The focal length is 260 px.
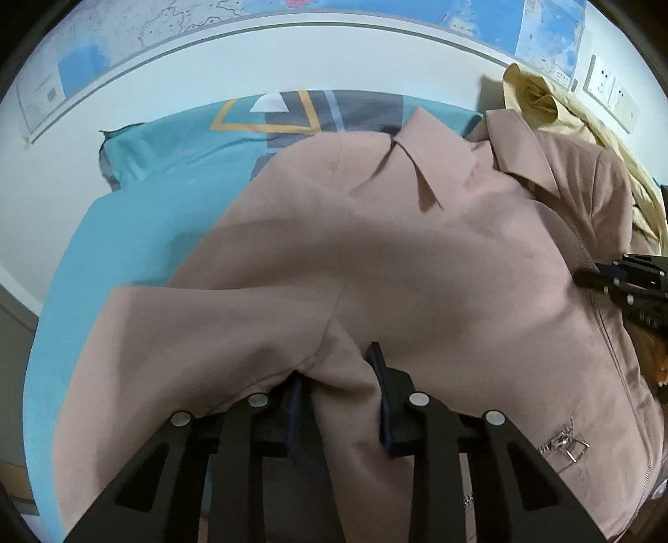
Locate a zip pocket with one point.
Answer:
(564, 445)

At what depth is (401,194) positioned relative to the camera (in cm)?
16.8

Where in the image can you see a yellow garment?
[539, 100]

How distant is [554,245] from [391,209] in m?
0.15

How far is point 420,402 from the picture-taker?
7.7 centimetres

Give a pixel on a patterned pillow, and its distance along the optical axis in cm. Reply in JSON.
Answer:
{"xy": [292, 113], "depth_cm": 25.0}

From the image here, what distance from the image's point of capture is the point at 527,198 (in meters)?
0.20

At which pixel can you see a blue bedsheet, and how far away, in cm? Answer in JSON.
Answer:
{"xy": [138, 234], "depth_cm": 18.8}

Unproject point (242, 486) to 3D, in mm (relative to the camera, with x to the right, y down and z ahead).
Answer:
(-21, 45, 44)

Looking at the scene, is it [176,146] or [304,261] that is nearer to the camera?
[304,261]

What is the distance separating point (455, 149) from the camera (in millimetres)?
186

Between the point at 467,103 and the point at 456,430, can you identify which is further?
the point at 467,103

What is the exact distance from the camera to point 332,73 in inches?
8.69

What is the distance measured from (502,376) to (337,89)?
0.32 meters

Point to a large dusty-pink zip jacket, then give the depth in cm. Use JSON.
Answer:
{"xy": [418, 259], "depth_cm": 13.5}

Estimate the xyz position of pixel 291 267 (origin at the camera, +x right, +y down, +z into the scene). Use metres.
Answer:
(-0.022, -0.011, 0.132)

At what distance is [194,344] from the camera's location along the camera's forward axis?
98mm

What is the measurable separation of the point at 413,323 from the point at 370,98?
0.27 metres

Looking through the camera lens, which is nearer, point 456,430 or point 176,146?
point 456,430

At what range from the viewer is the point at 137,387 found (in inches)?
3.33

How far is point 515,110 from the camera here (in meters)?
0.20

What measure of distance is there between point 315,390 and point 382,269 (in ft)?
0.23
